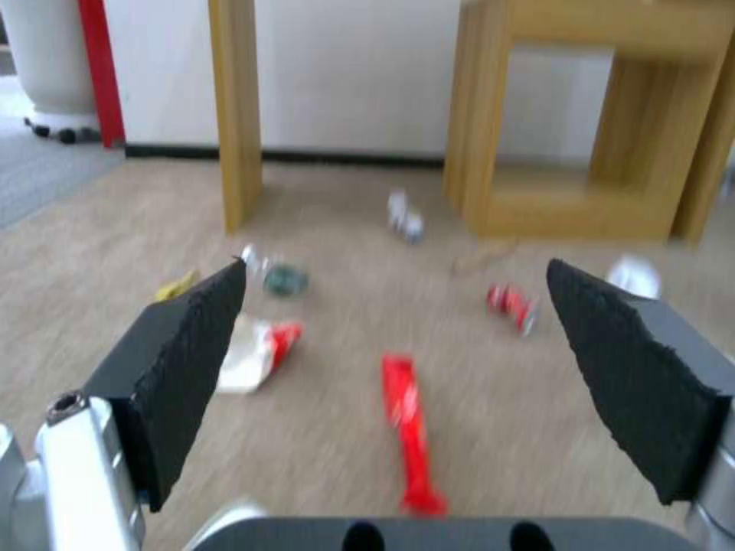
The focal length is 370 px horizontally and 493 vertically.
Distance between the red wrapper at pixel 410,429 and the surface at 625,227 please
roughly 92 centimetres
Of the two, the red wrapper at pixel 410,429 and the surface at 196,50, which is closest to the camera?
It's the red wrapper at pixel 410,429.
the surface at 467,326 further than 100 centimetres from cam
no
What's the depth to the surface at 109,65?
Depth: 145 centimetres.
Camera distance of the surface at 508,196?
It's 101 centimetres away.
